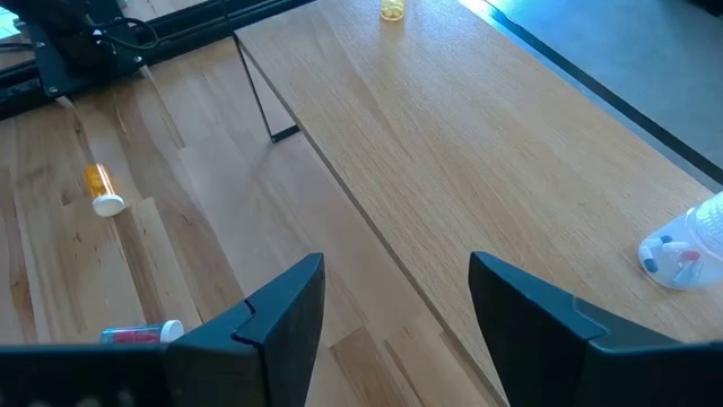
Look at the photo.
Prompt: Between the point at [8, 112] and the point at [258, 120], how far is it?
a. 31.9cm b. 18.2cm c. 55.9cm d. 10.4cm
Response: a

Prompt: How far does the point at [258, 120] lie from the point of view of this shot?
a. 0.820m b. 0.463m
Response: b

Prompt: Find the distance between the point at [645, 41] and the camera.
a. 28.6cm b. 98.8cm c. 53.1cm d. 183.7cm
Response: d

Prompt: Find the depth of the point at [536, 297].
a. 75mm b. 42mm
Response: a

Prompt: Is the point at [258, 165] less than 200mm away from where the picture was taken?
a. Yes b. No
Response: b

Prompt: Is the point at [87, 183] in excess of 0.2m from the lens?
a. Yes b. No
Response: a

